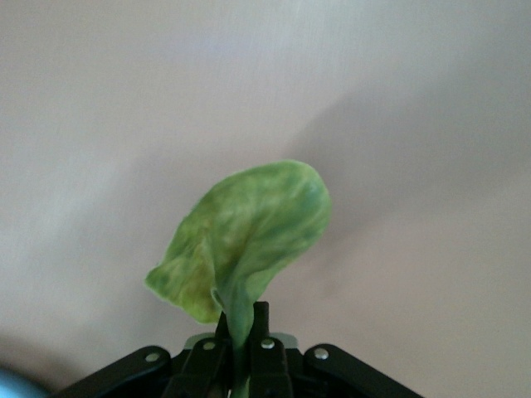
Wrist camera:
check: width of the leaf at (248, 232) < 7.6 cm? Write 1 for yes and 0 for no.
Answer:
1
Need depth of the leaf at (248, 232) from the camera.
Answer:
14.0 cm
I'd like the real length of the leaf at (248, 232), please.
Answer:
9.0 cm
